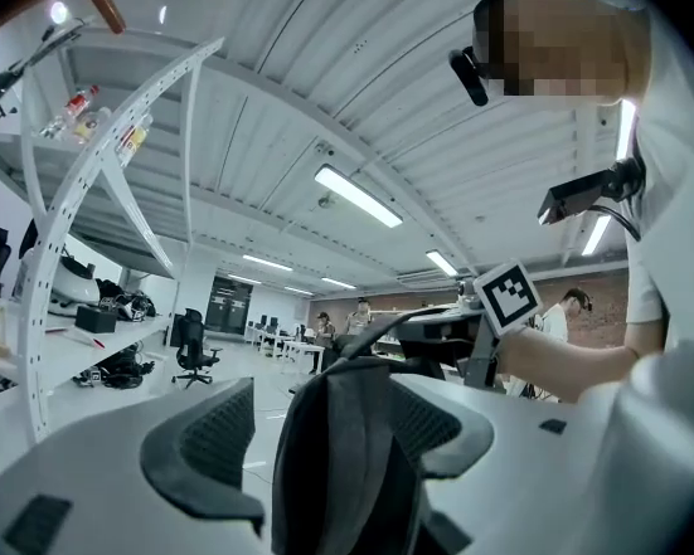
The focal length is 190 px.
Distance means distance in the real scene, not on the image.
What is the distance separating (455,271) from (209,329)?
20.663 ft

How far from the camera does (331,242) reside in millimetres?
3881

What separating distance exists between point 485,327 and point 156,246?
114.5 centimetres

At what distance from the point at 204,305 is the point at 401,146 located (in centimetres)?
556.8

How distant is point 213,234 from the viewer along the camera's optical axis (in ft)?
12.35

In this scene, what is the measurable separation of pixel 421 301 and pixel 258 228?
439.7 cm

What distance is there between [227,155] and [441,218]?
3011 mm

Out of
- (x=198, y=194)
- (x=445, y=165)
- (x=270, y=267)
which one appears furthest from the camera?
(x=270, y=267)

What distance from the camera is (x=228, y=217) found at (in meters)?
3.07

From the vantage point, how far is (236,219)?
123.67 inches

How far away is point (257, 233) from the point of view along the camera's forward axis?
12.044 feet

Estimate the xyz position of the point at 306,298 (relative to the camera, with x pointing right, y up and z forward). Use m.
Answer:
(-1.220, -0.649, 5.615)

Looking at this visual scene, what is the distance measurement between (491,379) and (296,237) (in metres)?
3.55

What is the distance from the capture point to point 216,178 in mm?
2100

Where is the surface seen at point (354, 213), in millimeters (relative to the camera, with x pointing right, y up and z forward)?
(125, 993, 2868)

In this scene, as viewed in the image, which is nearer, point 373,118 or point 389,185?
point 373,118

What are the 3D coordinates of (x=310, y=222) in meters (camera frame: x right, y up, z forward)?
(-0.631, 0.985, 3.238)

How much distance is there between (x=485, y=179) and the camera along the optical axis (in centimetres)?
183.6

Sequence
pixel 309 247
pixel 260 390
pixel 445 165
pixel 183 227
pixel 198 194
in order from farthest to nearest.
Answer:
pixel 309 247 > pixel 260 390 > pixel 198 194 > pixel 445 165 > pixel 183 227

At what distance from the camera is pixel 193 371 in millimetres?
2403

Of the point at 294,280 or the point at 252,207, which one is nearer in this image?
the point at 252,207

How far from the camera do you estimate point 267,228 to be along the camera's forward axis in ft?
10.65

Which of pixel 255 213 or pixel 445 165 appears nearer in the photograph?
pixel 445 165
